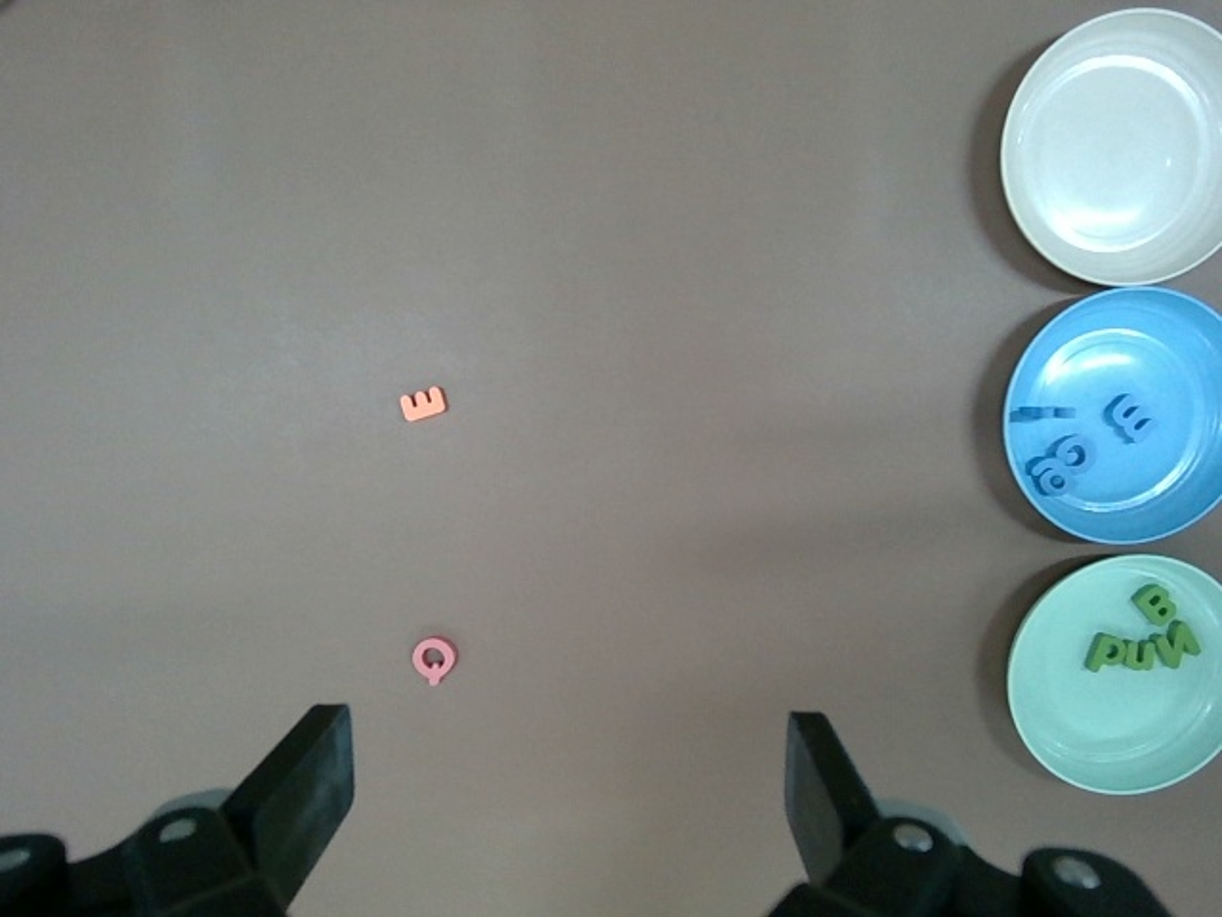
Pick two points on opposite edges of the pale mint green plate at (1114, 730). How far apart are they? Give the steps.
True size ≈ 19.7 cm
Edge pixels: (1115, 558), (1115, 793)
Size in pixels = 793 − 558 = 235 px
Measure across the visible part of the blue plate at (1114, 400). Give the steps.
True size ≈ 19.5 cm
Edge pixels: (1112, 291), (1112, 543)
Size in pixels = 543 − 291 = 252 px
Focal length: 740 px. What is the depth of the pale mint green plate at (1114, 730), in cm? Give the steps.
Depth = focal length × true size ÷ size in pixels = 740 × 19.7 ÷ 235 = 62.0 cm
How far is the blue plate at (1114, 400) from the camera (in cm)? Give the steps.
Depth = focal length × true size ÷ size in pixels = 740 × 19.5 ÷ 252 = 57.3 cm
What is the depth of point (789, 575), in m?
0.598
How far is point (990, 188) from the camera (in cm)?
56.9
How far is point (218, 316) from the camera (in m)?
0.568
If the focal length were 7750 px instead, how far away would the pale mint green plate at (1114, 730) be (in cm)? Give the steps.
Depth = focal length × true size ÷ size in pixels = 7750 × 19.7 ÷ 235 = 649.7 cm
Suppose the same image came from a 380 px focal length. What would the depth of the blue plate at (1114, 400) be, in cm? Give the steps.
Depth = focal length × true size ÷ size in pixels = 380 × 19.5 ÷ 252 = 29.4 cm
